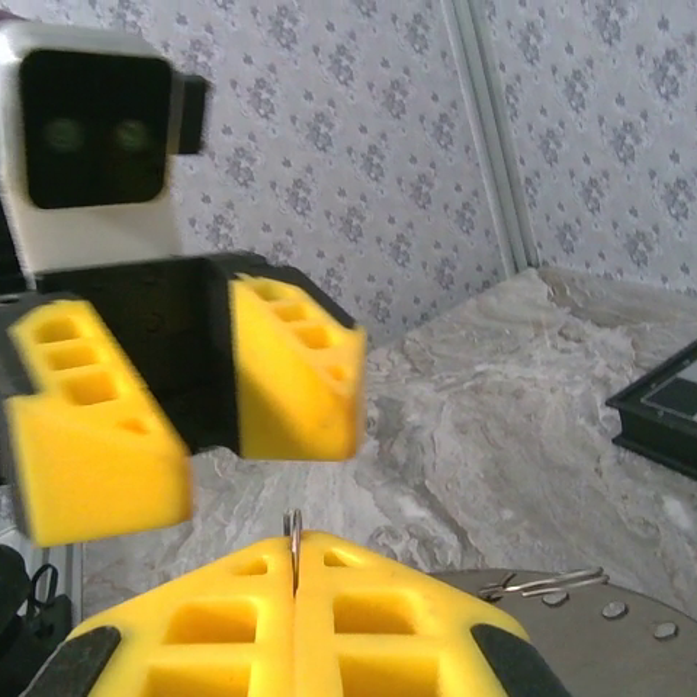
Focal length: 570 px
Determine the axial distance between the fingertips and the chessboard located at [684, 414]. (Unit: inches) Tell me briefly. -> About 11.2in.
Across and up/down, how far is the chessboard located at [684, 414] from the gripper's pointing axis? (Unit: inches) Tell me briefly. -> You'd move 11.6in to the right and 5.9in down.
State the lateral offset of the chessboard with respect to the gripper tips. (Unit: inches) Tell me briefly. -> Looks like 11.6in to the right.
